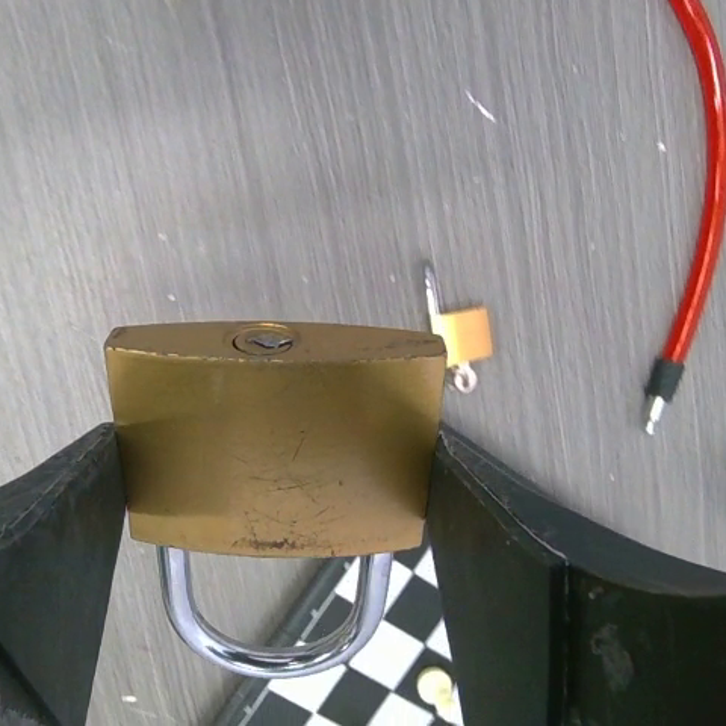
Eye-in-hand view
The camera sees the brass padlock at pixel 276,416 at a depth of 4.9 in.
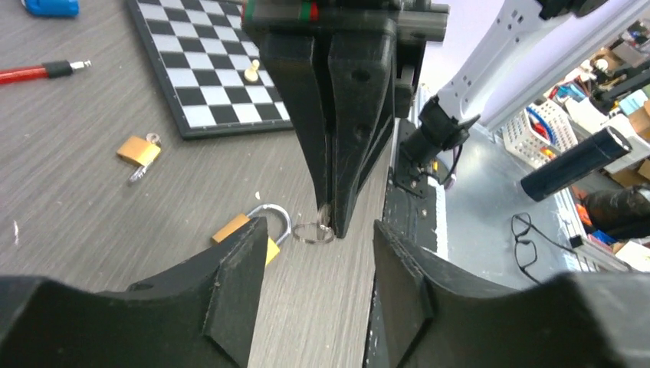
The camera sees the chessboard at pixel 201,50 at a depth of 20.4 in.
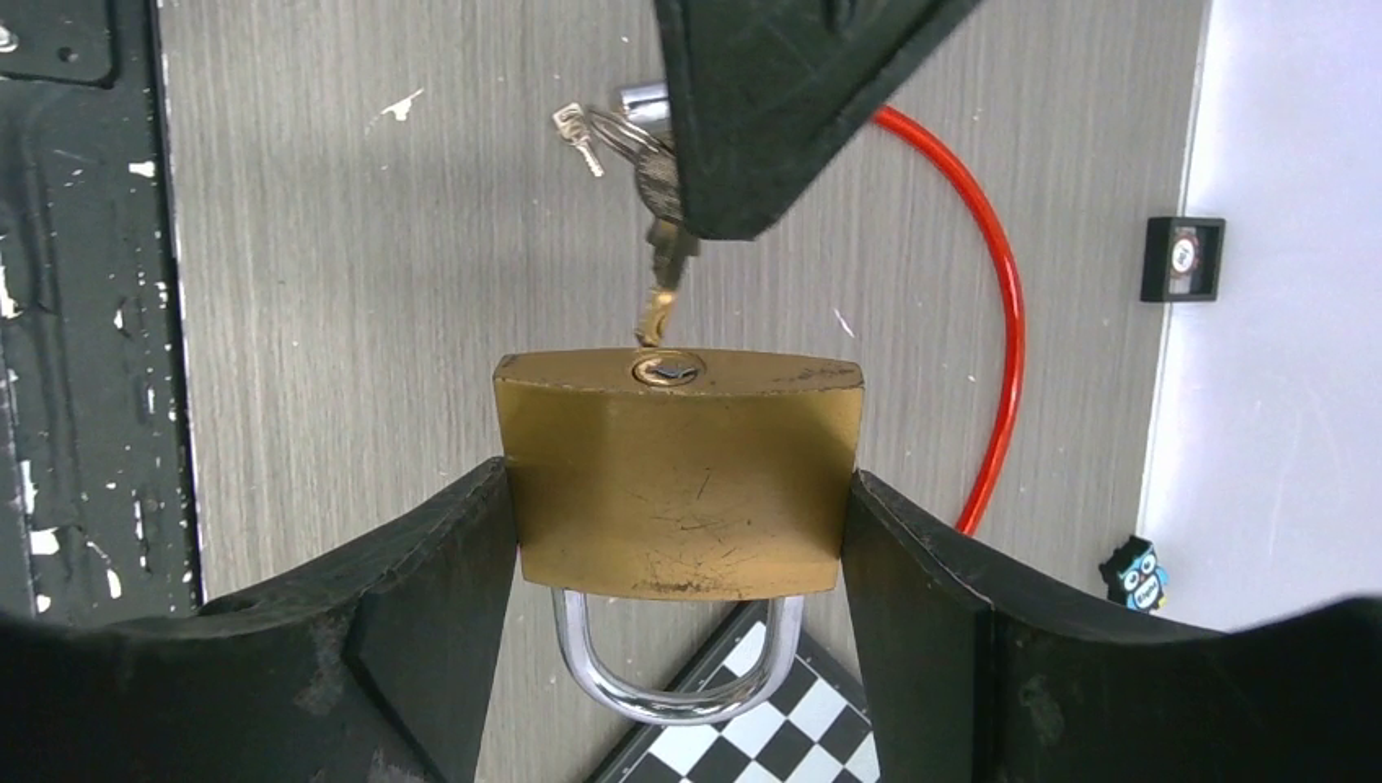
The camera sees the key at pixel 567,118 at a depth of 15.2 in.
